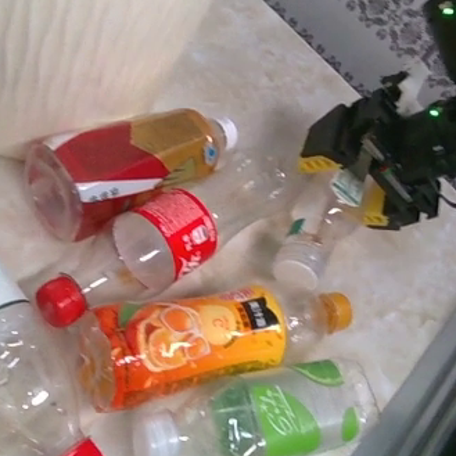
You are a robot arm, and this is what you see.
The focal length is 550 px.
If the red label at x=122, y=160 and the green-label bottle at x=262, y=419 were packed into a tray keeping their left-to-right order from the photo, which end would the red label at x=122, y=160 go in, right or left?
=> left
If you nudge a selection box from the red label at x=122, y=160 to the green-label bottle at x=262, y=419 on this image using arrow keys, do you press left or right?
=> right
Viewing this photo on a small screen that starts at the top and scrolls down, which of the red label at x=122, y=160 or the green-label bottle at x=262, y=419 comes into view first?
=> the red label
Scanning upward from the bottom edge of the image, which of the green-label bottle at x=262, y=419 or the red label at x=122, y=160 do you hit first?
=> the green-label bottle
